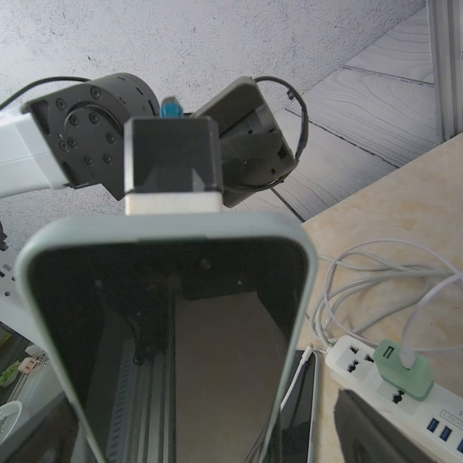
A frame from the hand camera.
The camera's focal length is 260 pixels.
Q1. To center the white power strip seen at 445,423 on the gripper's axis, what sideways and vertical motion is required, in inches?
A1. Move 8.3 inches to the right and 5.8 inches down.

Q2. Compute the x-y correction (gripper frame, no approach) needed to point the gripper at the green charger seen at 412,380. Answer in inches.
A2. The sideways and vertical offset from the gripper's axis to the green charger seen at 412,380 is 7.1 inches to the right and 4.7 inches down.

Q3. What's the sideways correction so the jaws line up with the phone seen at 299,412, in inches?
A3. That's 4.3 inches to the right.

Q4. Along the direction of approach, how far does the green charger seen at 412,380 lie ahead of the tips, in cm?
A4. Approximately 9.6 centimetres.

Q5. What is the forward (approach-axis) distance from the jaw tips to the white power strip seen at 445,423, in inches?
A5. 3.1 inches along the approach axis.

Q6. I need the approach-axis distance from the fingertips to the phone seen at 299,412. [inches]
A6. Roughly 5.4 inches ahead of the tips.

